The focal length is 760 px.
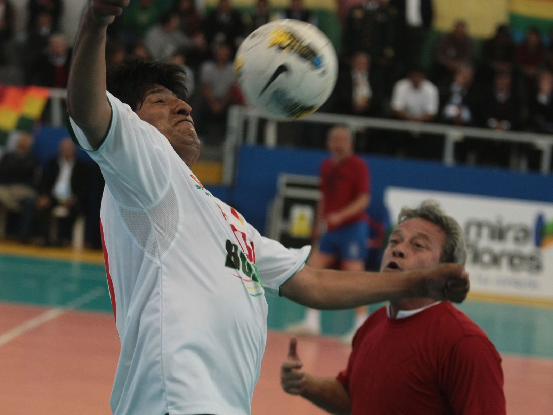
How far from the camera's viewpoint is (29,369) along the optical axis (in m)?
6.10

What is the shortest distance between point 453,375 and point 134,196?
1361 mm

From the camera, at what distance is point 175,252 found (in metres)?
2.22

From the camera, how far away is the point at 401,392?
2.89 metres

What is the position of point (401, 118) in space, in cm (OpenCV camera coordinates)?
(218, -154, 1324)

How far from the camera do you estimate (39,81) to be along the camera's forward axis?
48.4 ft

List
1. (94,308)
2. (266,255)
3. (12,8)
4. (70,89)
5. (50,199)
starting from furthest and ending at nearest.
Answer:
1. (12,8)
2. (50,199)
3. (94,308)
4. (266,255)
5. (70,89)

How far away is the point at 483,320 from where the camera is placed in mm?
9486

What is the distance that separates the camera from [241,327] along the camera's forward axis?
228 centimetres

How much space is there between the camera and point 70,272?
10840 millimetres

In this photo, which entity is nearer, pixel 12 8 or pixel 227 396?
pixel 227 396

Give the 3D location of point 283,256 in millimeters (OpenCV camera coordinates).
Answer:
(24, 180, 2791)

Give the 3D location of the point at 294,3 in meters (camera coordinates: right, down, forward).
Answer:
(0.36, -4.10, 15.29)

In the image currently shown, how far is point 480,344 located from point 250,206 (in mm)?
10507

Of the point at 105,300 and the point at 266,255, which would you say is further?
the point at 105,300

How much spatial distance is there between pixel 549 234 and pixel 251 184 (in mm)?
4957

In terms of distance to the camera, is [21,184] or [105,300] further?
[21,184]

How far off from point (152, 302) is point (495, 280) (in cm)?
1036

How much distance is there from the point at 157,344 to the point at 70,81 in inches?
30.0

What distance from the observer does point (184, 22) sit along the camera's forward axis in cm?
1546

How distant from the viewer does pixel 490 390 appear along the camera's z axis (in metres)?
2.65

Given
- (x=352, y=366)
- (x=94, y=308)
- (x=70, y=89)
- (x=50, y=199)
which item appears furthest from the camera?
(x=50, y=199)

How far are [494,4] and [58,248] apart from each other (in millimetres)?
11283
